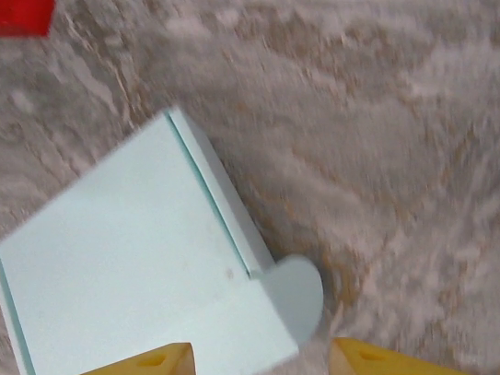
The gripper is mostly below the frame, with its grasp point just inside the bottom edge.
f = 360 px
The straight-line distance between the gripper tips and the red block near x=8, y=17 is 0.341 metres.
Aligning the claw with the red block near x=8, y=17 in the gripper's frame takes 0.200 metres to the left and 0.098 metres up.
